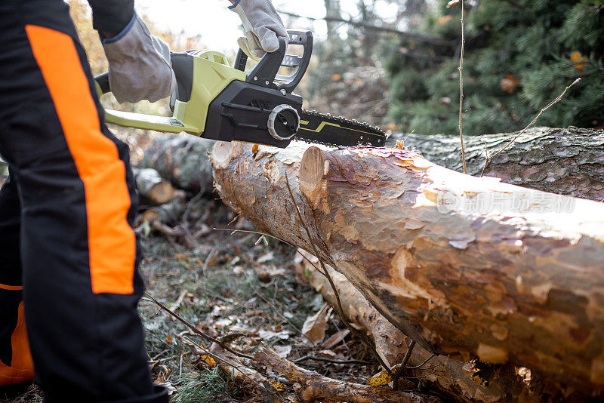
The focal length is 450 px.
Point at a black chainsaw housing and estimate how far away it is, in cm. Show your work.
Pixel: (246, 113)
Edge pixels: (205, 121), (301, 102)
Size in the image = sqrt((301 - 205)^2 + (121 - 102)^2) = 98 px
True size ≈ 27.0 cm
Distance from the camera = focal length * true size / size in the image = 450 * 27.0 / 98 = 124.0 cm
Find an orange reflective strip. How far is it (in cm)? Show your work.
Pixel: (90, 161)
Edge pixels: (52, 29), (127, 292)
Size in the image = sqrt((127 - 52)^2 + (292 - 29)^2) = 273 px
True size ≈ 50.8 cm
Distance from the camera = focal length * true size / size in the image = 450 * 50.8 / 273 = 83.7 cm
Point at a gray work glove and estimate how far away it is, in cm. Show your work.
Pixel: (139, 64)
Edge pixels: (126, 26), (151, 101)
Size in the image = sqrt((151 - 126)^2 + (101 - 26)^2) = 79 px
True size ≈ 18.3 cm
Distance from the camera = focal length * true size / size in the image = 450 * 18.3 / 79 = 104.2 cm
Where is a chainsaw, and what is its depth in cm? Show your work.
Pixel: (246, 102)
Edge pixels: (97, 86), (382, 131)
Size in the image = sqrt((382 - 97)^2 + (131 - 86)^2) = 289 px
True size ≈ 79.6 cm
Distance from the camera = focal length * true size / size in the image = 450 * 79.6 / 289 = 123.9 cm
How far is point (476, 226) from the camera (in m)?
0.849
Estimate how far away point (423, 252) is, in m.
0.880
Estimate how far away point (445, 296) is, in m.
0.854
